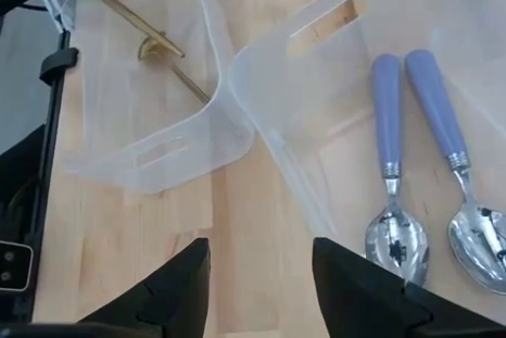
* **gap fingertips the silver spoon at (488, 241):** 6.3 inches
